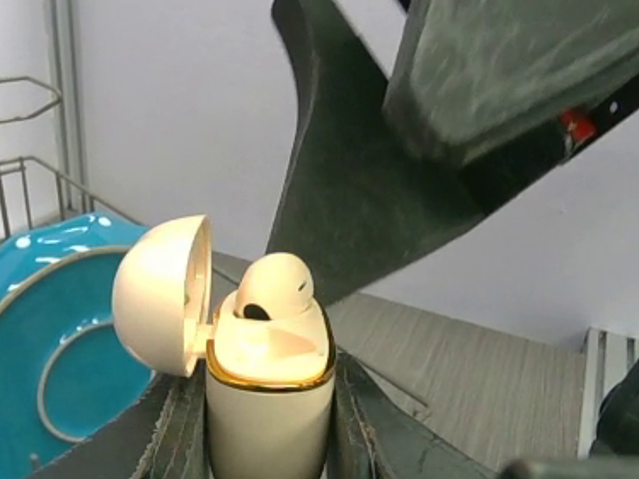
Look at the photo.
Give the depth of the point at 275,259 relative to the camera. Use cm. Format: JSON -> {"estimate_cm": 13.1}
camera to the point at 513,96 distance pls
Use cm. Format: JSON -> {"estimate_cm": 9.3}
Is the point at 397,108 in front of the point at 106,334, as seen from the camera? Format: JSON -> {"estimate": true}
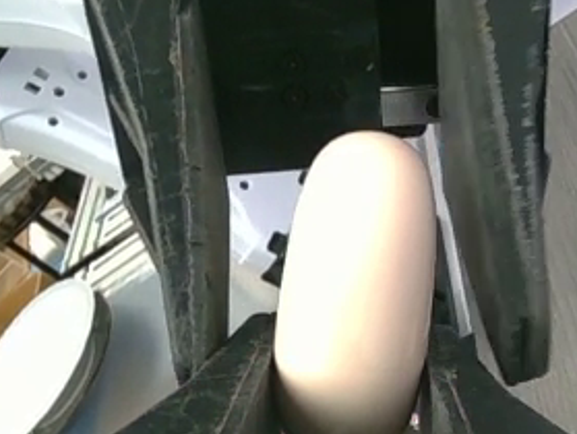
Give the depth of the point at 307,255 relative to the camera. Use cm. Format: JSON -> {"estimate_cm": 11.8}
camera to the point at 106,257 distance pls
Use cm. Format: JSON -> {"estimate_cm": 103.7}
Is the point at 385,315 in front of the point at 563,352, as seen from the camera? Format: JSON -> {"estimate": true}
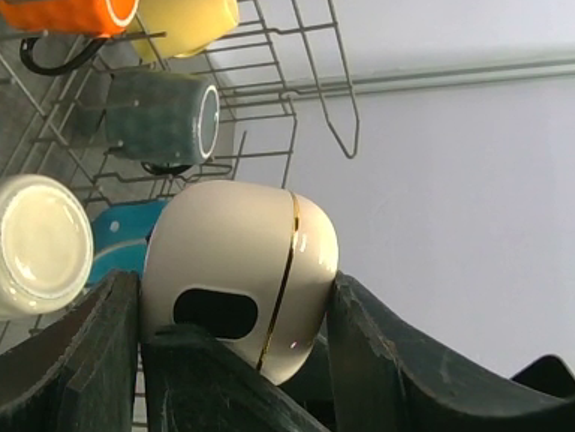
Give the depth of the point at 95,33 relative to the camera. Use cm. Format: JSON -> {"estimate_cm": 43.0}
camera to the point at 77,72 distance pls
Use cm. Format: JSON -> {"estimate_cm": 53.2}
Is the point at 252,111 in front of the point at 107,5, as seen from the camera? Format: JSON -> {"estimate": false}
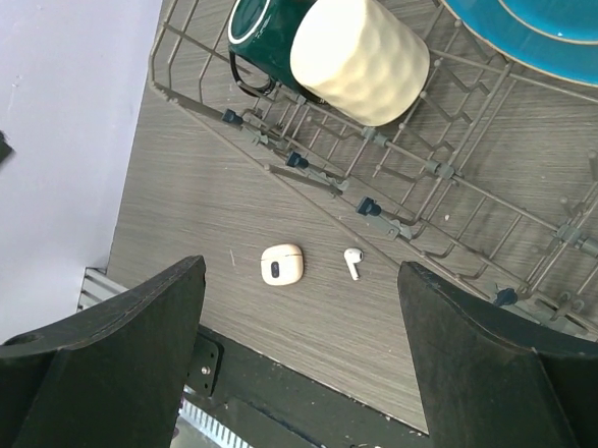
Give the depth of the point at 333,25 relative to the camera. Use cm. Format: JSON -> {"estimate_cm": 30.1}
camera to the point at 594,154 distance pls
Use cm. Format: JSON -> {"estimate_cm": 28.8}
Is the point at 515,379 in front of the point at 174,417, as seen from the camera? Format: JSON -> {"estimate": true}
